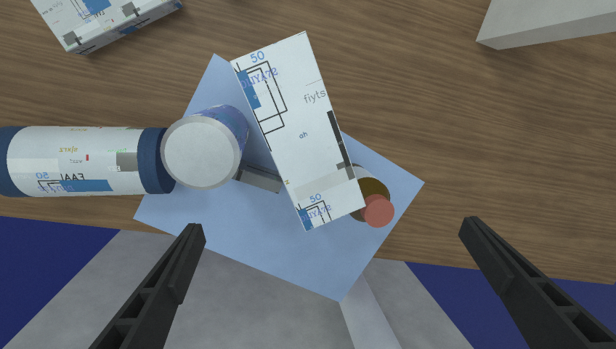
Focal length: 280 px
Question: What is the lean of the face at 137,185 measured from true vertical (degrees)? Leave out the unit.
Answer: 60

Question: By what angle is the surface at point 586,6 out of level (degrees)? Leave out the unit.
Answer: 90

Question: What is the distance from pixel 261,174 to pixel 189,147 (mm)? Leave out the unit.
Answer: 118

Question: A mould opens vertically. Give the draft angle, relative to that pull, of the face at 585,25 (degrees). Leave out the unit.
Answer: 0

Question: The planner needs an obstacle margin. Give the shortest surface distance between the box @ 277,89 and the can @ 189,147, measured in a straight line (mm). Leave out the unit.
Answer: 17

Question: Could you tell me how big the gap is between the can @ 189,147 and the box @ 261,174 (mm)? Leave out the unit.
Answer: 10

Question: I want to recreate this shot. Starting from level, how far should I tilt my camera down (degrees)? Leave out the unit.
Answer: 71

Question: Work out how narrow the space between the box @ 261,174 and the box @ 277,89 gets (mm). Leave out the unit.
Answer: 6

